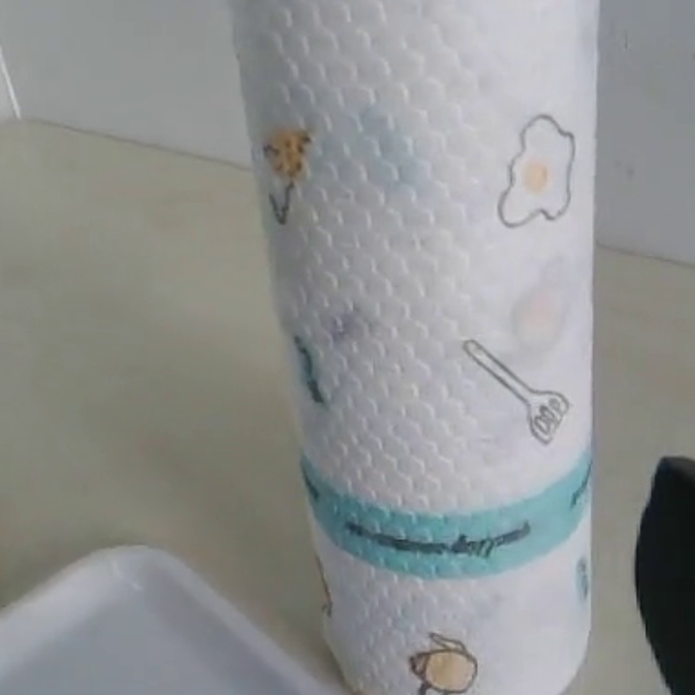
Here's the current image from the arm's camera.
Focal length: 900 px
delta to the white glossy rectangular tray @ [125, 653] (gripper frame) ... Left 5.2 cm, then down 14.5 cm, then forward 13.2 cm
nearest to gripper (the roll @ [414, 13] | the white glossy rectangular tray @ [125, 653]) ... The roll
